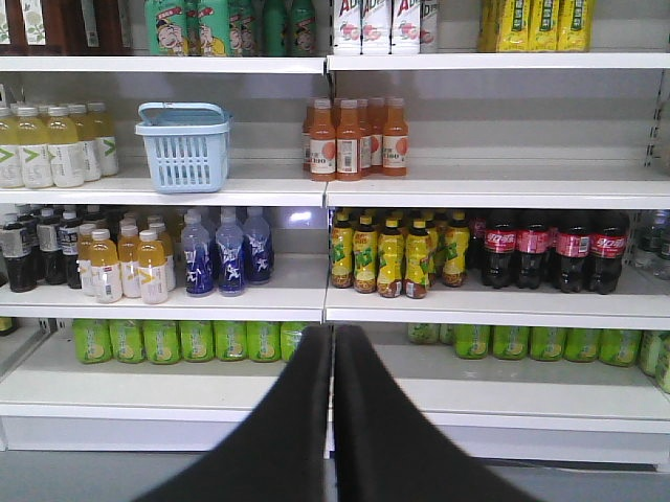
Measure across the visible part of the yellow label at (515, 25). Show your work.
Real size ≈ 6.2 cm
Edges: (499, 25), (528, 26)
Apparent size = sqrt((528 - 499)^2 + (26 - 25)^2) = 29 px
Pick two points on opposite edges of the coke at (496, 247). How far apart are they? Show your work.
Real size ≈ 7.6 cm
Edges: (484, 247), (514, 249)
Apparent size = sqrt((514 - 484)^2 + (249 - 247)^2) = 30 px
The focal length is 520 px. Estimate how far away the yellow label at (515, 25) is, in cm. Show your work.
Depth = focal length * real size / apparent size = 520 * 6.2 / 29 = 111.2 cm
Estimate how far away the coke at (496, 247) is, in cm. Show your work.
Depth = focal length * real size / apparent size = 520 * 7.6 / 30 = 131.7 cm
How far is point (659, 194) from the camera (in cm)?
115.6
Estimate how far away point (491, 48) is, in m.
1.240
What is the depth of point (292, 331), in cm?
145.9
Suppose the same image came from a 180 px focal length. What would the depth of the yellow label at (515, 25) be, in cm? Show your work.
Depth = focal length * real size / apparent size = 180 * 6.2 / 29 = 38.5 cm
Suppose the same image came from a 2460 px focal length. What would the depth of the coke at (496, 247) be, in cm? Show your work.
Depth = focal length * real size / apparent size = 2460 * 7.6 / 30 = 623.2 cm
